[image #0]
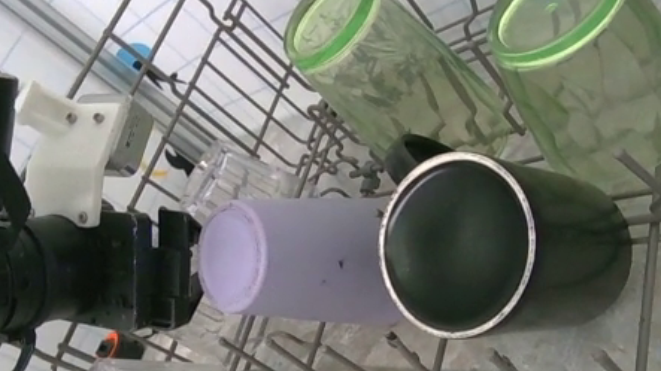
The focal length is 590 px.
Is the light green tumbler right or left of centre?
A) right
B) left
A
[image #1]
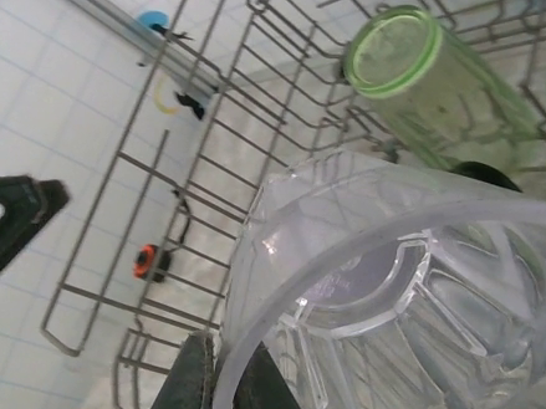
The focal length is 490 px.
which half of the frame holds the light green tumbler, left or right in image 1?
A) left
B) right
B
